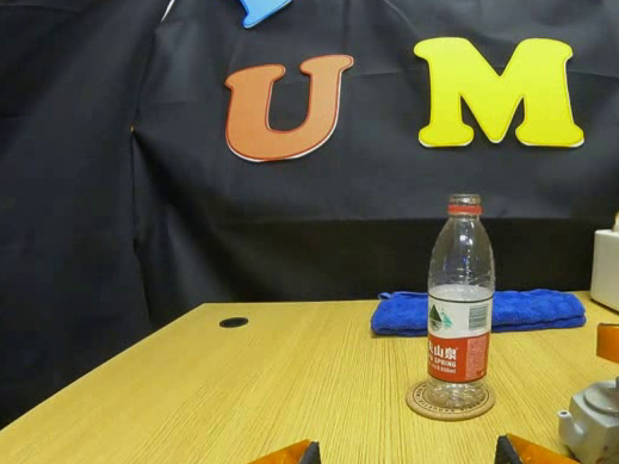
Find a round coaster and give the pixel. Not visible? Then just say unknown.

[451, 401]

